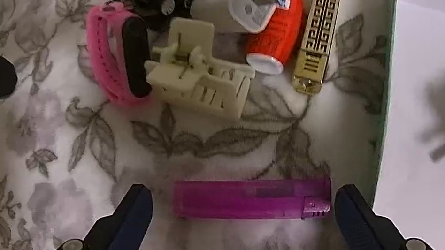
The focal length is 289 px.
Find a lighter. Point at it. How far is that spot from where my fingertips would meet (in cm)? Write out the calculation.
Where the fingertips would meet: at (243, 192), depth ≈ 12.9 cm
Lighter: at (252, 199), depth ≈ 13.2 cm
Forward = object depth - fingertip depth = 13.2 - 12.9 = 0.3 cm
Right of the fingertips ≈ 0.4 cm
Down from the fingertips ≈ 0.5 cm
Total distance = √(forward² + right² + down²) = √(0.3² + 0.4² + 0.5²) = 0.7 cm
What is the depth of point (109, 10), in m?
0.14
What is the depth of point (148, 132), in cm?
16.6
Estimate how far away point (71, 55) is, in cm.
19.5
